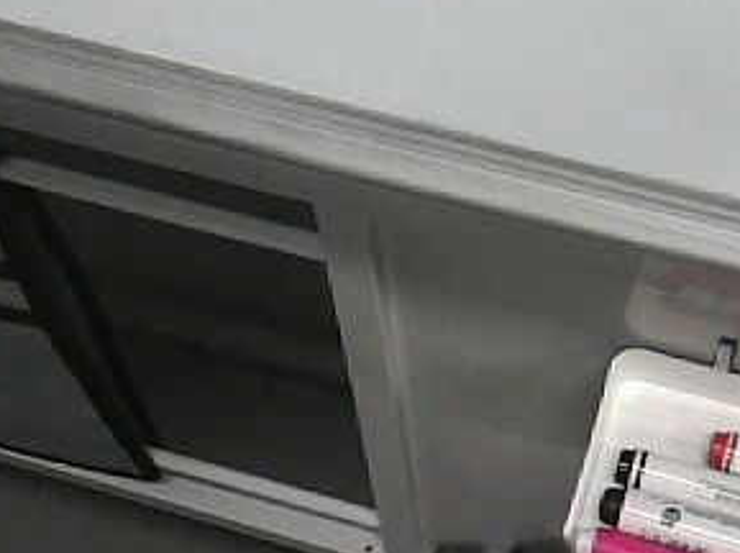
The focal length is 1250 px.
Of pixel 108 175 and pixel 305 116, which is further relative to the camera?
pixel 108 175

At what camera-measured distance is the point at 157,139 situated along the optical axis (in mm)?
382

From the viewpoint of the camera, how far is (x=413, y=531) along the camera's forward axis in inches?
25.91

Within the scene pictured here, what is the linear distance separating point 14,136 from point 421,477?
24.7cm

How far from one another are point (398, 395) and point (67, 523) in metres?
0.72

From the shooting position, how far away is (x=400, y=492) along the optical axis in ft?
2.03

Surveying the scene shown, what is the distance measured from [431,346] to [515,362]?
3.5cm

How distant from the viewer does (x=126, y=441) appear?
2.230 ft

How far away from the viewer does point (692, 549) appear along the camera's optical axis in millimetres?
419

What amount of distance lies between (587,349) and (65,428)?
328 mm

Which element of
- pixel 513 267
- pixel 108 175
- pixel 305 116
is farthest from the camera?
pixel 108 175

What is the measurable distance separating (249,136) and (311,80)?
2.5cm

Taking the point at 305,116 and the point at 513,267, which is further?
the point at 513,267

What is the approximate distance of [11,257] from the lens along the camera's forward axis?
53.6 cm

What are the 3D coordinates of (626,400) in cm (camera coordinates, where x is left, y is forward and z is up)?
(-9.2, 44.4, -4.5)

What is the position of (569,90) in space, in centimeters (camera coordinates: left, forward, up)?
(-5.1, 32.0, 4.8)

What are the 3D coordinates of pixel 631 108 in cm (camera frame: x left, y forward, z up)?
(-6.7, 31.6, 4.3)

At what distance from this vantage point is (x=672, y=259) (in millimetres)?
329

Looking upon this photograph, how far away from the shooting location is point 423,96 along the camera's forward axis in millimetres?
335

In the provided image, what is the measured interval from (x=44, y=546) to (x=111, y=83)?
0.88 metres

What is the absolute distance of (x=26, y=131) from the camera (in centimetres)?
47.2

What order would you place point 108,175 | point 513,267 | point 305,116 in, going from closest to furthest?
point 305,116, point 513,267, point 108,175
